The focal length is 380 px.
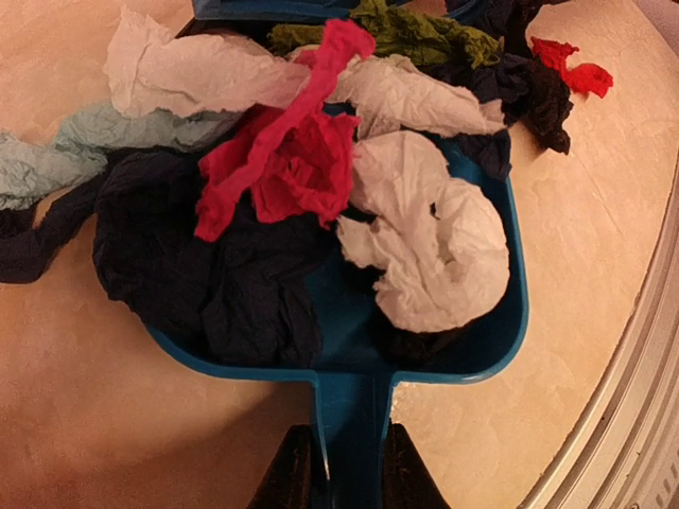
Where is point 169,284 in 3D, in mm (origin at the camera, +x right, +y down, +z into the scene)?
(-41, 7, 83)

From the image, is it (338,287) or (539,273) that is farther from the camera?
(539,273)

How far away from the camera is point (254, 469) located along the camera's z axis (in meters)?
0.098

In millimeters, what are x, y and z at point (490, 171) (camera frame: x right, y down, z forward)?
(52, -29, 120)

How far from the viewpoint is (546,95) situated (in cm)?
14.0

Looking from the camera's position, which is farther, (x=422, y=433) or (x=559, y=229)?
(x=559, y=229)

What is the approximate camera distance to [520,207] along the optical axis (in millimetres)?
147

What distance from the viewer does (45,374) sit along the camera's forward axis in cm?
8.7

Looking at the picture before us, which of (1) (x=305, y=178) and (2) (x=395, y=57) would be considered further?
(2) (x=395, y=57)

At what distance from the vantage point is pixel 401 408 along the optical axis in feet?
0.373

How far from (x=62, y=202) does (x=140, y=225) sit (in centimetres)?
3.8

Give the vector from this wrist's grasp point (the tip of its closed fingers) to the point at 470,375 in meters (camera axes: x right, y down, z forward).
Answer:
(0.035, -0.017, 0.002)

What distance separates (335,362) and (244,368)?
3.4 cm

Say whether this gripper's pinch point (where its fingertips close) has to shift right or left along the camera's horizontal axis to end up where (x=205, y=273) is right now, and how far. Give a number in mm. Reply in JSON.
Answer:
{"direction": "left", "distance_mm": 35}

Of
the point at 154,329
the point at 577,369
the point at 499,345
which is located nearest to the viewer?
the point at 154,329

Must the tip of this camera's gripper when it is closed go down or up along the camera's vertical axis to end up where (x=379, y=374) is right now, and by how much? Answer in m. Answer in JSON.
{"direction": "up", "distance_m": 0.020}

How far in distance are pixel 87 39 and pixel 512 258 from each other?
0.188 metres

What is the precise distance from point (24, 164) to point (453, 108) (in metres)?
0.138

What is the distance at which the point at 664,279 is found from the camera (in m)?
0.170

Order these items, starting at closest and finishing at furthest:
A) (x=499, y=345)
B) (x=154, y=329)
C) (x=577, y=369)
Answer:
(x=154, y=329), (x=499, y=345), (x=577, y=369)

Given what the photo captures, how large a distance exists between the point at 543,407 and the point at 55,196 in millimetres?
196

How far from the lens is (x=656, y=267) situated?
0.556ft

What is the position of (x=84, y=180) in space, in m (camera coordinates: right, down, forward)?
(-0.081, -0.023, 0.097)

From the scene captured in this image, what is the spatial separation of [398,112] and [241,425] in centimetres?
10.5

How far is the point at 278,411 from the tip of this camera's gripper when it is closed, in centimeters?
2.3

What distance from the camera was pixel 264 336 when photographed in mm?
89

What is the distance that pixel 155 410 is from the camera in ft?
0.311
